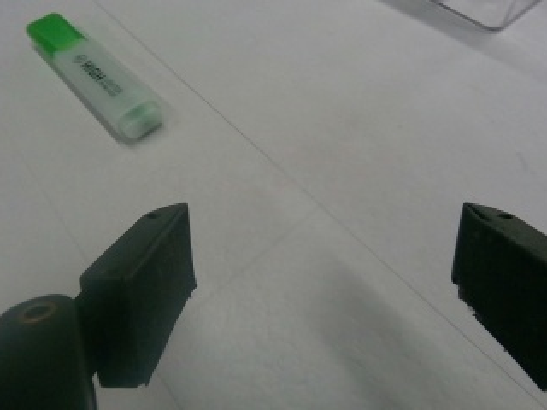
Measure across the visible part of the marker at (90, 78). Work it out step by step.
Real size ~ 2.7 cm
Edge pixels: (76, 93), (111, 58)
Size in the image = sqrt((111 - 76)**2 + (93 - 58)**2) = 49 px
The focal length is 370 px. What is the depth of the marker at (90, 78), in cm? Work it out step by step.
Depth = focal length * real size / size in the image = 370 * 2.7 / 49 = 20.4 cm
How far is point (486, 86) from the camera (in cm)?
20.1
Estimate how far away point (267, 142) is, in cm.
18.8
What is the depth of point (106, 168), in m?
0.185
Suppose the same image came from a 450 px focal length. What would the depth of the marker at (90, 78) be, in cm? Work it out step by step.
Depth = focal length * real size / size in the image = 450 * 2.7 / 49 = 24.8 cm
